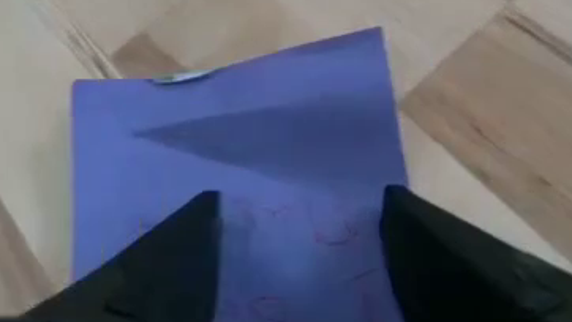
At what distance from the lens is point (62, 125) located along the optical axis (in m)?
0.105

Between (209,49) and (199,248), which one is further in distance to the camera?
(209,49)

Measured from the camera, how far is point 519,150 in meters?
0.096

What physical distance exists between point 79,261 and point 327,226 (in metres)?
0.046

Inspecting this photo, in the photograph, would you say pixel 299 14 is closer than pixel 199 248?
No

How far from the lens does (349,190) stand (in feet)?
0.319

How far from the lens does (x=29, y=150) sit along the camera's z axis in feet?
0.340

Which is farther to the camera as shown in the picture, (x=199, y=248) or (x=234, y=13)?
(x=234, y=13)

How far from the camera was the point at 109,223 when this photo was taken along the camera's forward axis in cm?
9.6

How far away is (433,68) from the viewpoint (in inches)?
4.00

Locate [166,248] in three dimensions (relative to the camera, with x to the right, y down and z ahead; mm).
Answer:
(-18, 13, 76)

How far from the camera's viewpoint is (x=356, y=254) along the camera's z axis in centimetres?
9.5

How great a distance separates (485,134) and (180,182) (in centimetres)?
5.8

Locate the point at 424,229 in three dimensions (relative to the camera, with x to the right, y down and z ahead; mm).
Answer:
(23, 11, 89)

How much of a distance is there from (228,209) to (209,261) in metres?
0.012

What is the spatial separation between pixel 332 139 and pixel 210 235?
0.097ft

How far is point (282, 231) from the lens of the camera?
0.313ft

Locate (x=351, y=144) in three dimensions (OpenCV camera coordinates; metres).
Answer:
(0.012, -0.003, 0.099)

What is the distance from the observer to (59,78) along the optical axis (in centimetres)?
10.9

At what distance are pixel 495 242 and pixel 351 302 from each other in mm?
27

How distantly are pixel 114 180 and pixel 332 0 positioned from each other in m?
0.059
